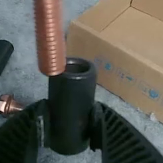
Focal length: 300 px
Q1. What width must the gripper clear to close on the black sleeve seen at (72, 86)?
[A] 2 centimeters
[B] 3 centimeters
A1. A

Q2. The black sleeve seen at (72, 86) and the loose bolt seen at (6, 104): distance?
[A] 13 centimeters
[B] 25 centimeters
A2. A

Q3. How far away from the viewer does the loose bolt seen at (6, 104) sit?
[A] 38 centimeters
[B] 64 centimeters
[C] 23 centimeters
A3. C

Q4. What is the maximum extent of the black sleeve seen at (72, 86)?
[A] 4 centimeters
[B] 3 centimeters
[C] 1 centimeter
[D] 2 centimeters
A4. A

